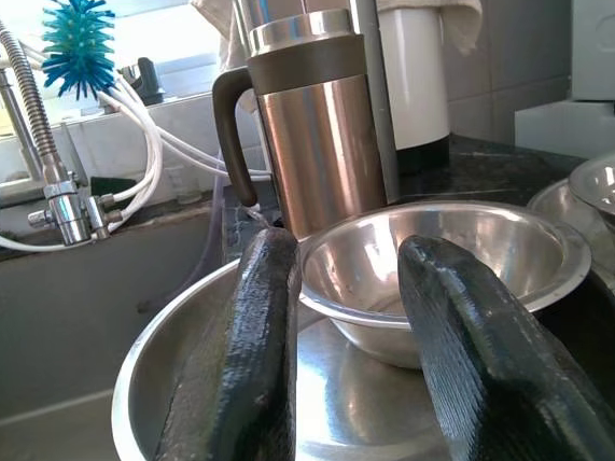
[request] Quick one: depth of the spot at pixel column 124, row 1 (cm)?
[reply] I'd say 54.9 cm.
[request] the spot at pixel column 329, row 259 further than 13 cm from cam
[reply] yes
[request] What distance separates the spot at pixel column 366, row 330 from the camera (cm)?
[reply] 17.1 cm.
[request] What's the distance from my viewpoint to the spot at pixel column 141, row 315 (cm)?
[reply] 56.0 cm, roughly.
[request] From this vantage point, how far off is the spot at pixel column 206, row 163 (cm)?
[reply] The spot at pixel column 206, row 163 sits about 52.0 cm away.
